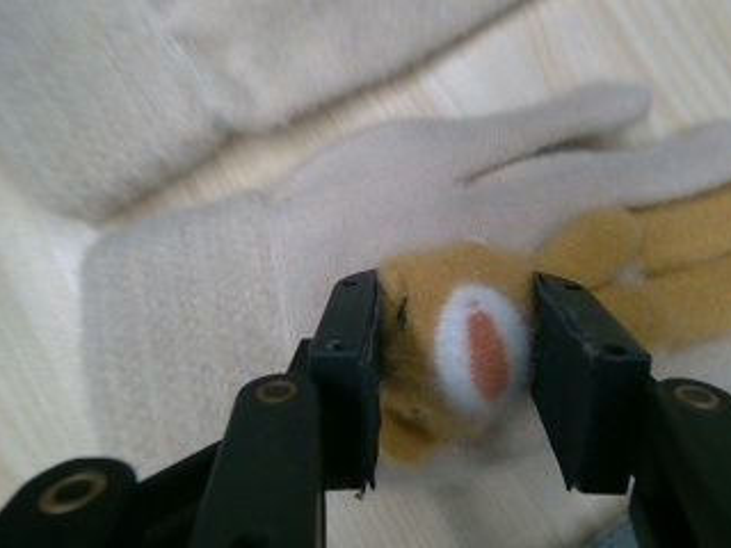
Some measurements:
Of the pair pixel [103, 256] and pixel [23, 526], the one farther out is pixel [103, 256].
Of the pair pixel [355, 464] and pixel [599, 231], the one farther out is pixel [599, 231].
Of the pair pixel [179, 256] and pixel [563, 371], the one farther out is pixel [179, 256].
Measured from the camera, pixel [558, 407] is 76mm away.
